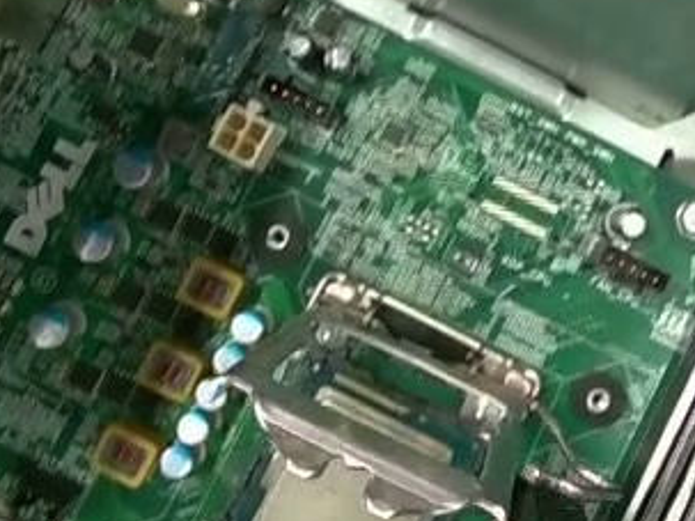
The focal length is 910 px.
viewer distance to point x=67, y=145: 8 inches
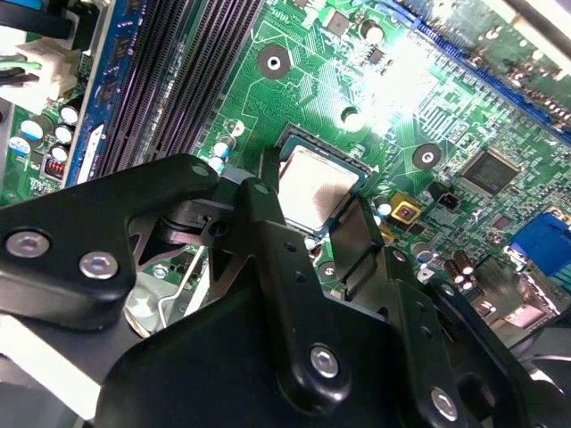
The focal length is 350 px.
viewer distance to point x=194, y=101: 5 inches
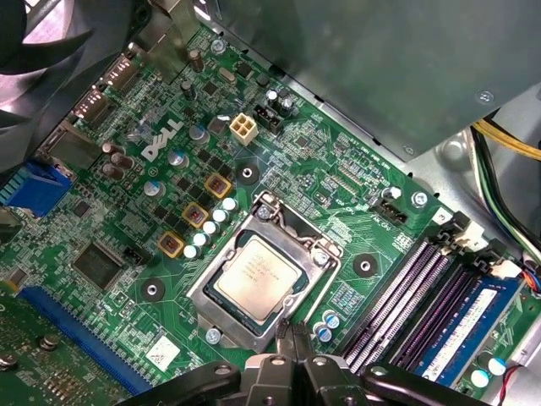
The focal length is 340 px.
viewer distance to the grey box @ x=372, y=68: 5 inches
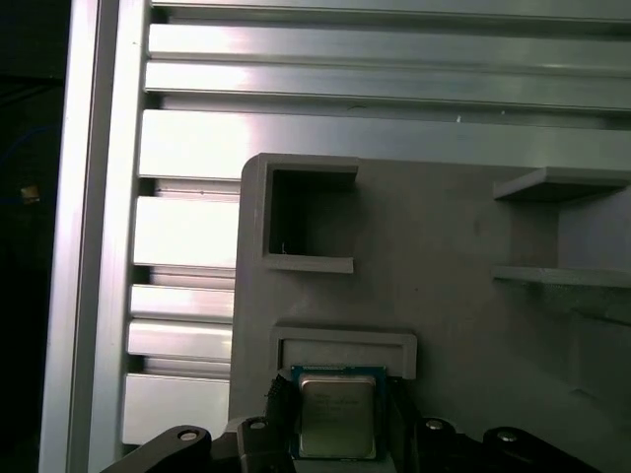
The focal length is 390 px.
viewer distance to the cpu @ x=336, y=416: 6 inches
